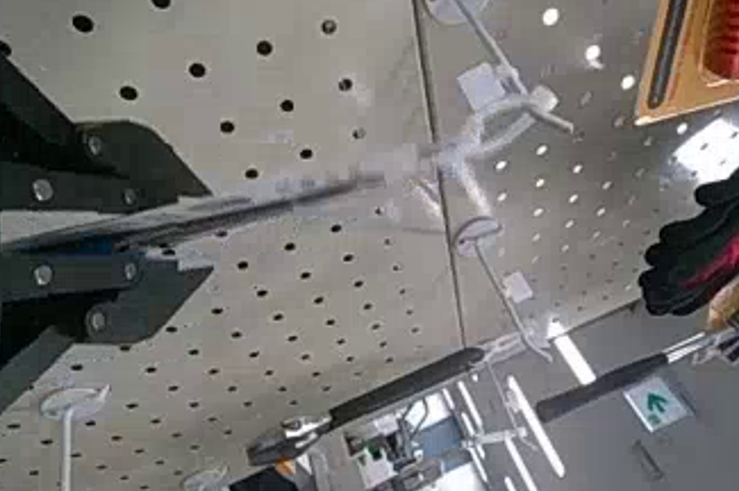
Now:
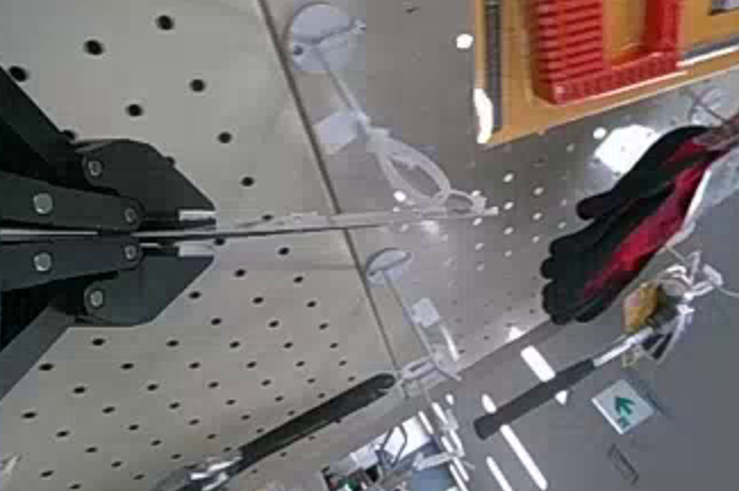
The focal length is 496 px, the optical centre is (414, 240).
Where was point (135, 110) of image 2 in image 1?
[265, 48]
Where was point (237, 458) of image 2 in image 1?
[325, 419]
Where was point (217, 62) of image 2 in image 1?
[352, 1]
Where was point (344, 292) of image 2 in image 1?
[430, 258]
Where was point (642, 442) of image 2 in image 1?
[671, 441]
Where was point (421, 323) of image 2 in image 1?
[512, 298]
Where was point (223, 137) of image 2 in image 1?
[344, 84]
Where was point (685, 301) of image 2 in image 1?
out of view
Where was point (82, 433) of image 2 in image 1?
[167, 371]
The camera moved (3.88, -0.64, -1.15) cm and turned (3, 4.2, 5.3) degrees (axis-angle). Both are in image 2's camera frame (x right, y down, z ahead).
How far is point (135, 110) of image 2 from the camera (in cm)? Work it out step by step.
Same point in image 1: (265, 48)
Lens distortion: small
Corrected for the turn = (265, 48) rotated by (-3, -4.2, -5.3) degrees = (211, 89)
Shift in x = 211 - 135 = 76 px
Pixels from centre = 211 - 414 = -203 px
Depth = (focal length * move right - pixels from centre * move ahead) / shift = (496 * 3.88 - (-203) * (-1.15)) / 76 = (1924.48 - 233.45) / 76 = 1691.03 / 76 = 22.3 cm
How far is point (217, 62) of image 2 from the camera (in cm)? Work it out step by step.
Same point in image 1: (352, 1)
Lens distortion: small
Corrected for the turn = (352, 1) rotated by (-3, -4.2, -5.3) degrees = (296, 38)
Shift in x = 296 - 217 = 79 px
Pixels from centre = 296 - 414 = -118 px
Depth = (focal length * move right - pixels from centre * move ahead) / shift = (496 * 3.88 - (-118) * (-1.15)) / 79 = (1924.48 - 135.7) / 79 = 1788.78 / 79 = 22.6 cm
